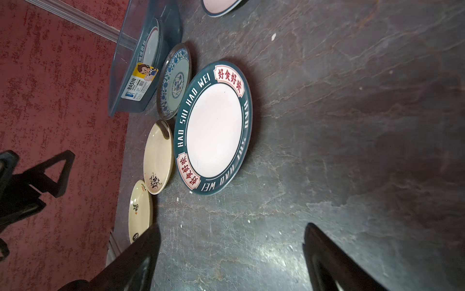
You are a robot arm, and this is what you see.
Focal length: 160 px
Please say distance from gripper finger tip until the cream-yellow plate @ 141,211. ~41.8 cm
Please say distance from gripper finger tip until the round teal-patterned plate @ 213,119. ~17.6 cm
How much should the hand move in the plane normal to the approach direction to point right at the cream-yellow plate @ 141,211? 22.6 cm to the left, then 25.5 cm down
